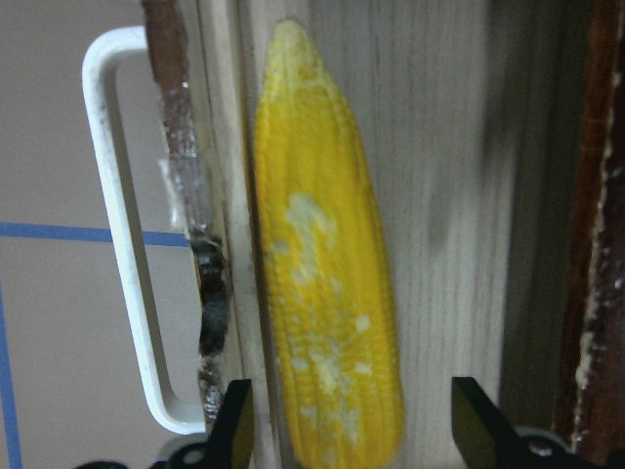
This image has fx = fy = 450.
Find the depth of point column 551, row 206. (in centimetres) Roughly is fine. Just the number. 21
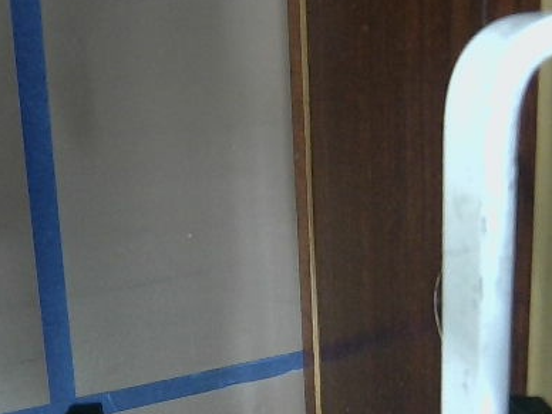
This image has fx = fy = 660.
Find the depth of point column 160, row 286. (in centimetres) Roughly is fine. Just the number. 27
